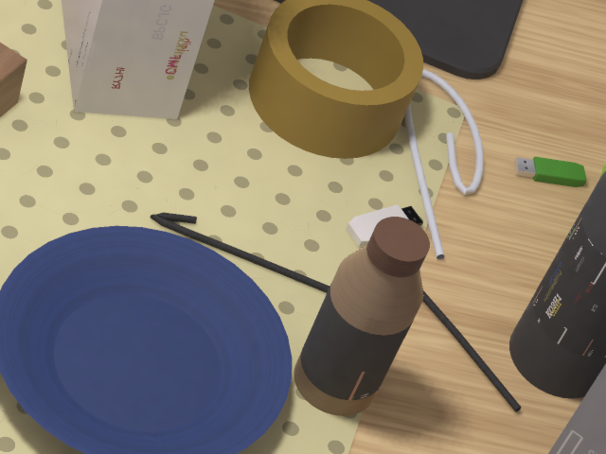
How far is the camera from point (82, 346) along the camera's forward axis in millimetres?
1005

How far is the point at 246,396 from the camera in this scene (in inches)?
39.47

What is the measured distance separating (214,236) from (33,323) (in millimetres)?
138

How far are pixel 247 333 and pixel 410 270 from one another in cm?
12.3

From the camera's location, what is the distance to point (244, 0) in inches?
48.67

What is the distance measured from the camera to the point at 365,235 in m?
1.112

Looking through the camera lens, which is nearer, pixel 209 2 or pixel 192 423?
pixel 192 423

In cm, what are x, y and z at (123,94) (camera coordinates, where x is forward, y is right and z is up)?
(111.9, -10.8, 8.0)

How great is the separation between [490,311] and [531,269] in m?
0.050

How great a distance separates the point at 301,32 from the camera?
1.189m

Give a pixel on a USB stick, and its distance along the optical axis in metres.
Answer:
(551, 171), 1.194 metres

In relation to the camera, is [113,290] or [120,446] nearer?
[120,446]

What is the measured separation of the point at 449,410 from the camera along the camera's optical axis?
1.052m

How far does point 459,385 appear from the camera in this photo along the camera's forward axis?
1.066m

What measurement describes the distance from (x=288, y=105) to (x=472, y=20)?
19.3cm

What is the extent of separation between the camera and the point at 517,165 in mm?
1192

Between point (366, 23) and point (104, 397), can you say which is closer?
point (104, 397)

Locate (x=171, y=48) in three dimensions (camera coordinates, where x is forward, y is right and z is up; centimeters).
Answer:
(109.6, -7.7, 10.5)
